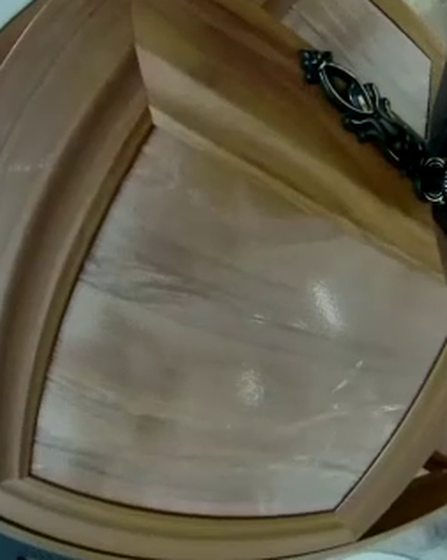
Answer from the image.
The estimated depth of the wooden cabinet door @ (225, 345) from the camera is 15 cm.
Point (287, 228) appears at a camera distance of 15 cm.
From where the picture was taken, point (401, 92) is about 17 cm away.
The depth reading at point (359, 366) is 17 cm.
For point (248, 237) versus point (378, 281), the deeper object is point (378, 281).
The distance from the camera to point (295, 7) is 13 cm.
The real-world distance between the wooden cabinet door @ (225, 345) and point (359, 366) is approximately 9 cm.
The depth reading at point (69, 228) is 12 cm.
